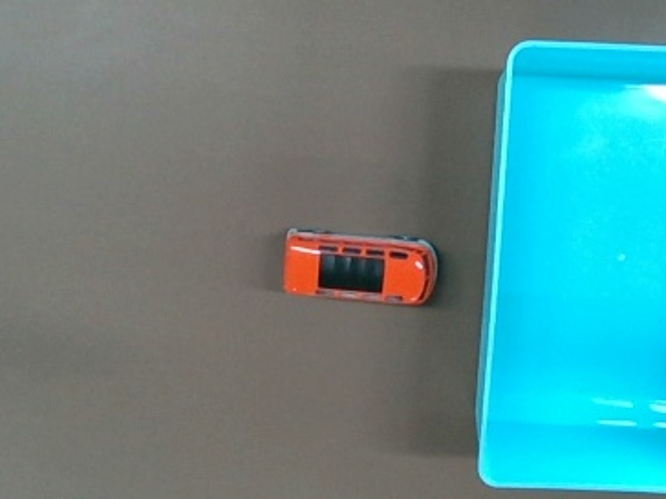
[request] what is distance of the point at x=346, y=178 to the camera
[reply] 59.2 cm
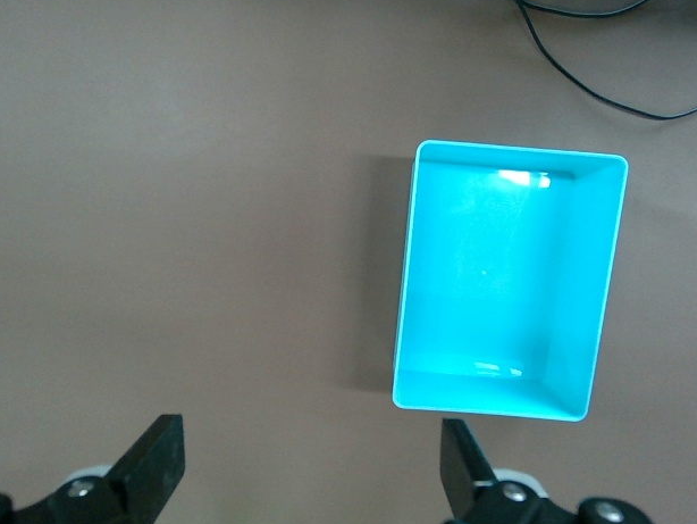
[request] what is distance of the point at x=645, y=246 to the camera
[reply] 60.8 cm
